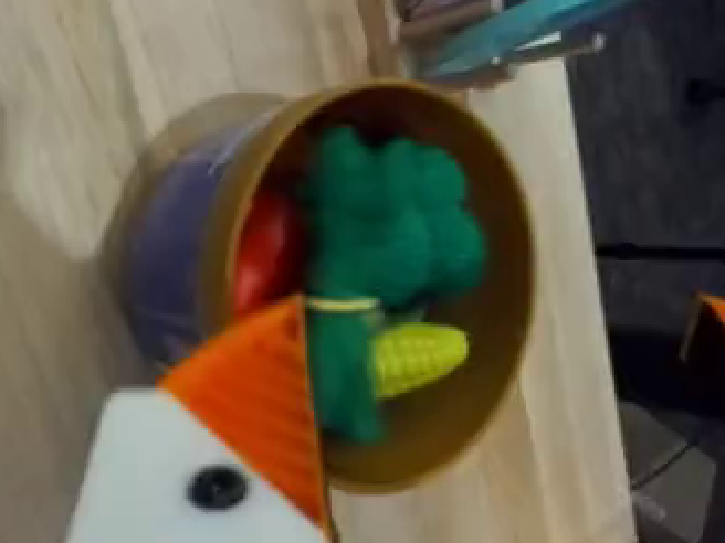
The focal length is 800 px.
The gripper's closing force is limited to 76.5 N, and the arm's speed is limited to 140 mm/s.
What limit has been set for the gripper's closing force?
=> The gripper's closing force is limited to 76.5 N.
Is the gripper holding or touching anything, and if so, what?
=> The gripper's orange-tipped finger overlaps the green broccoli-shaped item in the view, but whether it is holding or touching it is not clear.
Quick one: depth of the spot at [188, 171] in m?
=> about 0.27 m
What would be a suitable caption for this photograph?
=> A robot's wrist camera looks down at a round container of toy food on a wooden surface.
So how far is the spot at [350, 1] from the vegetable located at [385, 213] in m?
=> about 0.15 m
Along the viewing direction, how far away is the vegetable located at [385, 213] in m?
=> about 0.27 m
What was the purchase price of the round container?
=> The price of the container cannot be determined from the photograph.
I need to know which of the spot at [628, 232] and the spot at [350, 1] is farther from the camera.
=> the spot at [628, 232]
